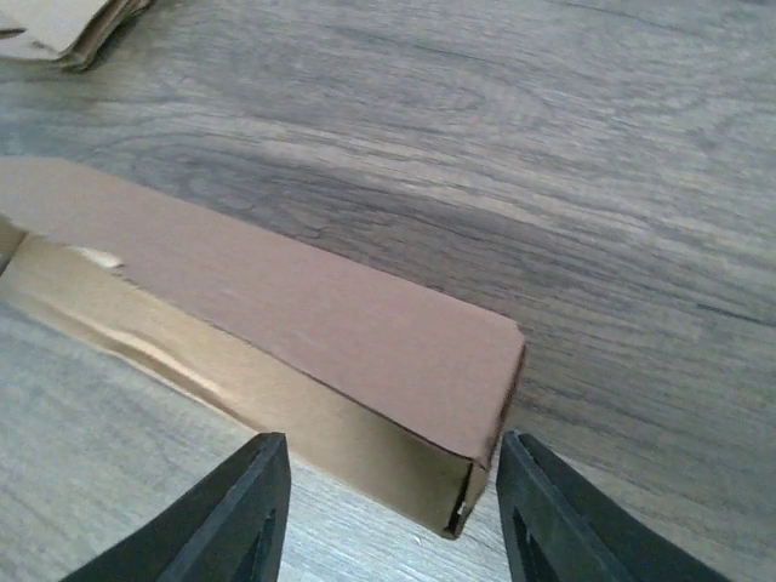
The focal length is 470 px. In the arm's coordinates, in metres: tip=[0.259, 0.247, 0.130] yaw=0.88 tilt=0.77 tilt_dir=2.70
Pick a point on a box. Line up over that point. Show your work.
Box: pixel (386, 376)
Where the gripper would land: (454, 450)
Offset right in the picture ≈ -0.001 m
Offset up in the picture ≈ 0.016 m
Picture right, in the arm's axes = (cos(yaw), sin(yaw)) = (cos(0.88), sin(0.88)) = (0.637, 0.771)
Picture up, in the arm's axes = (-sin(yaw), cos(yaw)) = (-0.771, 0.637)
Move = offset right * picture right + offset up * picture up = -0.001 * (0.637, 0.771) + 0.016 * (-0.771, 0.637) = (-0.013, 0.009) m
Target = tip + move = (0.259, 0.247) + (-0.013, 0.009) = (0.246, 0.256) m
Distance to move = sqrt((-0.013)^2 + 0.009^2) = 0.016 m
Lined up before moving (within 0.02 m)? 0.016 < 0.02, so yes
